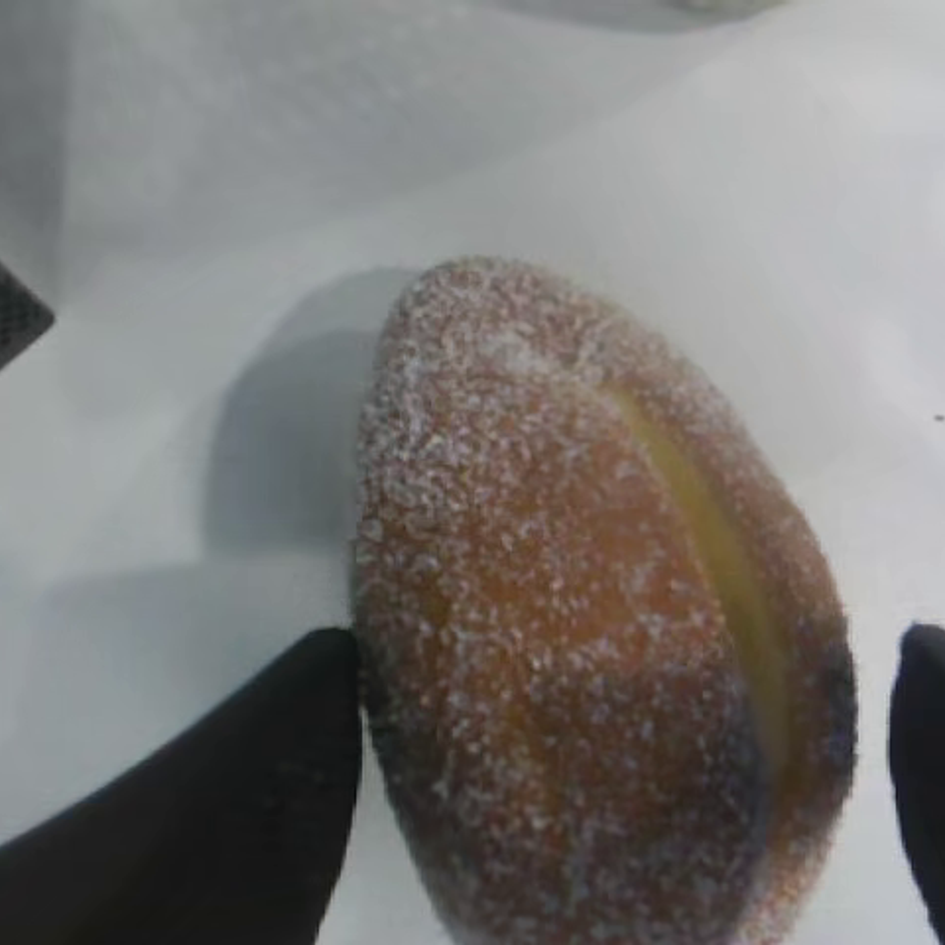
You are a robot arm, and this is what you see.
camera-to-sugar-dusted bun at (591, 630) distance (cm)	9.9
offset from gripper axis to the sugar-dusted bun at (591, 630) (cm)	0.4 to the left, 1.9 up
